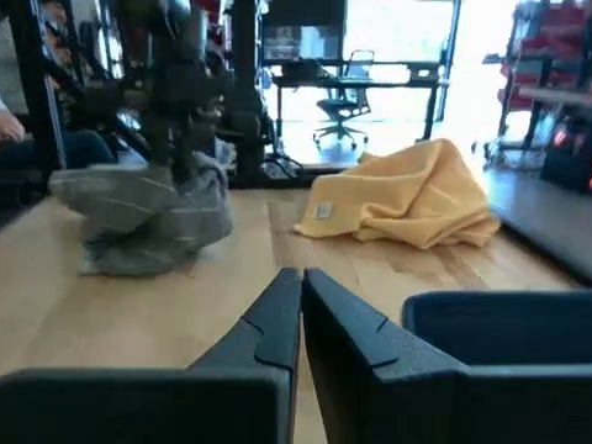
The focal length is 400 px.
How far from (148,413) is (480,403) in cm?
2.9

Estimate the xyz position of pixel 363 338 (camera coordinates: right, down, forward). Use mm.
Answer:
(11, 19, 67)

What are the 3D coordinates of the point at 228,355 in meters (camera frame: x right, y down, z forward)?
(-0.011, 0.021, 0.062)

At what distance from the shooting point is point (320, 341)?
8.3 centimetres

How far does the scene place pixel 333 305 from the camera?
0.080 meters

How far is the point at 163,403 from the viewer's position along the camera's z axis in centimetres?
3.4

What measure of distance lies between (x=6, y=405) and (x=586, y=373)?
0.169 feet

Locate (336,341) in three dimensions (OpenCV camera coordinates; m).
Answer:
(0.007, 0.021, 0.072)

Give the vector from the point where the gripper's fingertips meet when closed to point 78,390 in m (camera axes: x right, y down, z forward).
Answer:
(-0.024, -0.004, -0.075)

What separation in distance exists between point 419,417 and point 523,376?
0.038 ft

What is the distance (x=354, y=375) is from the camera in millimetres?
62

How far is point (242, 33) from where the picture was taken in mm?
650

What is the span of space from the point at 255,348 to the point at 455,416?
34mm

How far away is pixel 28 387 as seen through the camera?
0.106ft

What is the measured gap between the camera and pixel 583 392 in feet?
0.119

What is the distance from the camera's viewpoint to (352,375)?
0.208 feet

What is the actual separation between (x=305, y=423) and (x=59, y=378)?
30.8 centimetres

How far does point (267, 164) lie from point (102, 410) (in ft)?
2.437

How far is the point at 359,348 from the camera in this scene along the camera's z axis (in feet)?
0.209

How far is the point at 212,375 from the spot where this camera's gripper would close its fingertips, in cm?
7.6
